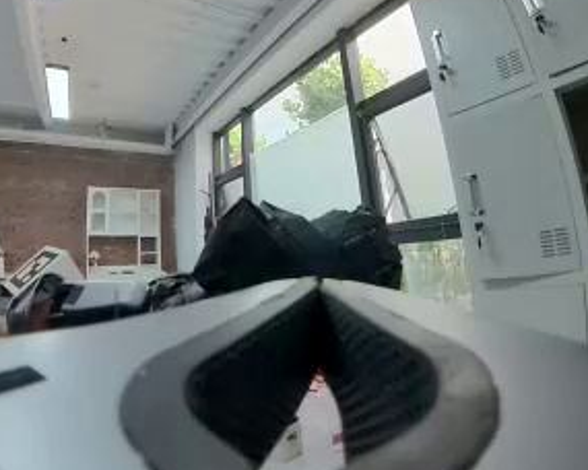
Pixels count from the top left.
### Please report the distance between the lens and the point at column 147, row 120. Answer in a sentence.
The point at column 147, row 120 has a depth from the camera of 4.30 m.

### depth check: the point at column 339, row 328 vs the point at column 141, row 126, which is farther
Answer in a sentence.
Between the point at column 339, row 328 and the point at column 141, row 126, the one lying at greater depth is the point at column 141, row 126.

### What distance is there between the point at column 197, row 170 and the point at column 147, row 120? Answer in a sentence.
Going straight from the point at column 197, row 170 to the point at column 147, row 120 covers 1.20 m.

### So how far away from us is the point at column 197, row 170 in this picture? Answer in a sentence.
The picture puts the point at column 197, row 170 at a depth of 4.13 m.

